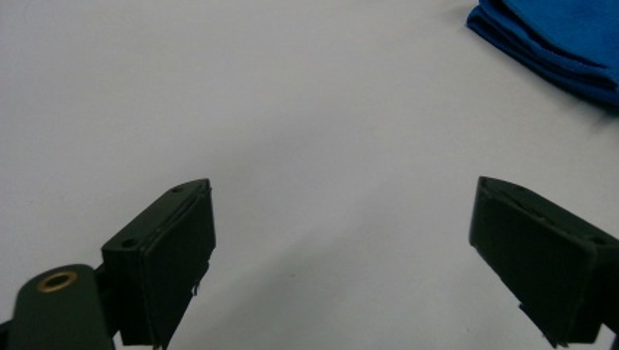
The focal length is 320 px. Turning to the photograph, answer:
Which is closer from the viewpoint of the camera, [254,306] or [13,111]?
[254,306]

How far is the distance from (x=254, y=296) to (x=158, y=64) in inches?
6.96

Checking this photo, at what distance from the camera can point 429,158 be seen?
0.574 feet

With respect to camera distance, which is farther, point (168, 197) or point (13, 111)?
point (13, 111)

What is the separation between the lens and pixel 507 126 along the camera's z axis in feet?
0.627

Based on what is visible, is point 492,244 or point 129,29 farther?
point 129,29

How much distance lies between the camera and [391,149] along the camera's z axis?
17.8 centimetres

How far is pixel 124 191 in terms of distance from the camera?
15.8 centimetres

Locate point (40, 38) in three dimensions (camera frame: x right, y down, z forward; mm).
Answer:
(-202, -103, 236)

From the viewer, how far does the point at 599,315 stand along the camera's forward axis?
0.063 meters

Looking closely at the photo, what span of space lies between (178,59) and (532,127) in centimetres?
23.7

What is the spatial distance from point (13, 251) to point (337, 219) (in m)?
0.145

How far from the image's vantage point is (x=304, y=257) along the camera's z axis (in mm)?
140

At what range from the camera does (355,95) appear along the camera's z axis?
0.204 meters

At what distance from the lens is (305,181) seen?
164mm

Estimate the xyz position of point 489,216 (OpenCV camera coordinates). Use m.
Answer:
(0.049, 0.011, 0.086)

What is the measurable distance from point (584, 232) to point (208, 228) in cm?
8.8

